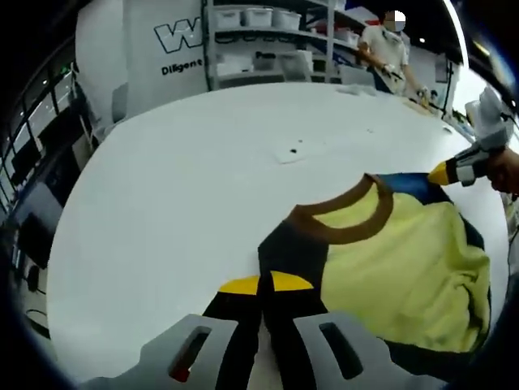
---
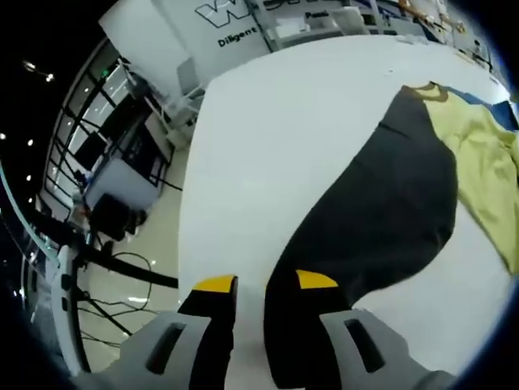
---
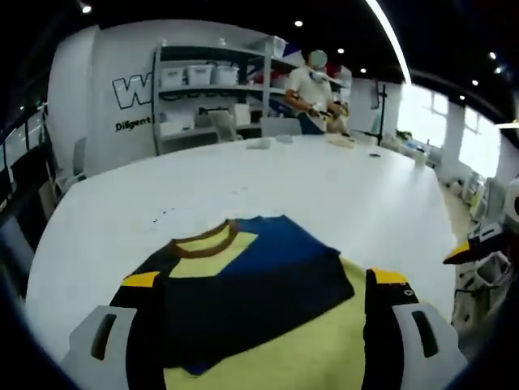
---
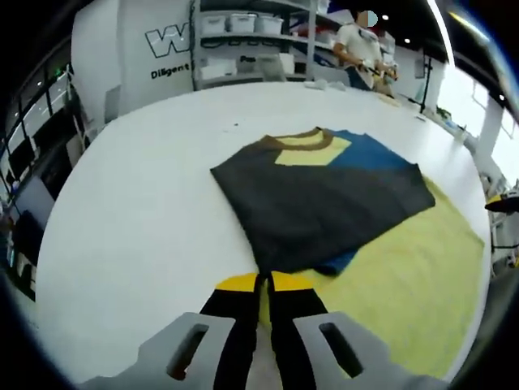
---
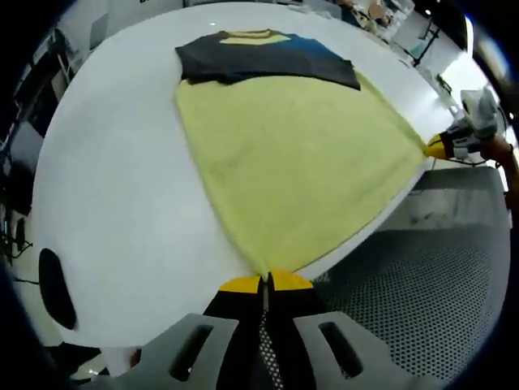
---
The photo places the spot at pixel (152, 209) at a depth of twelve centimetres.
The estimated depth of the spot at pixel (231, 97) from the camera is seventeen centimetres.
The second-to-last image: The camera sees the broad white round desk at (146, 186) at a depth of twenty centimetres.
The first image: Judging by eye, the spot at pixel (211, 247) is fourteen centimetres from the camera.
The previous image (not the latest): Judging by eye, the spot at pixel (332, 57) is two hundred thirty-eight centimetres from the camera.
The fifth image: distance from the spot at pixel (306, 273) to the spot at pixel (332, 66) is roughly thirty-four centimetres
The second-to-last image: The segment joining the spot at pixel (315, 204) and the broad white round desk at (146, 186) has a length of twenty-two centimetres.
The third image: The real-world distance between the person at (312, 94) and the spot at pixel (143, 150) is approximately two hundred twenty-two centimetres.
